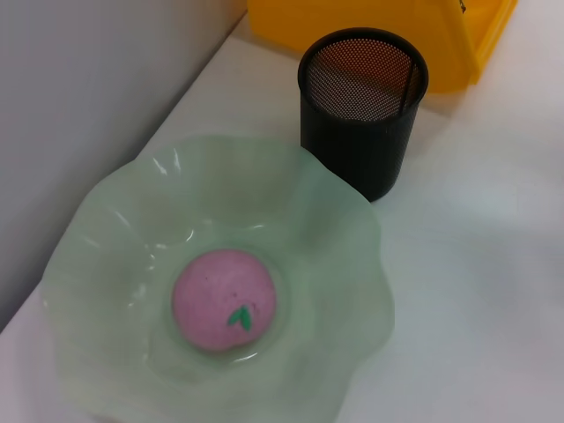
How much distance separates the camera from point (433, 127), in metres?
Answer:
0.452
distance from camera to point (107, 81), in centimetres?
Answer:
39.1
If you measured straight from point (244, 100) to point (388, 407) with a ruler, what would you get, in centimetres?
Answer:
27.8
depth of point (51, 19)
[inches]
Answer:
12.6
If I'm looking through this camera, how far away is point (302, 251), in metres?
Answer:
0.393
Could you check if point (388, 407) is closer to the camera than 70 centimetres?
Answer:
Yep.
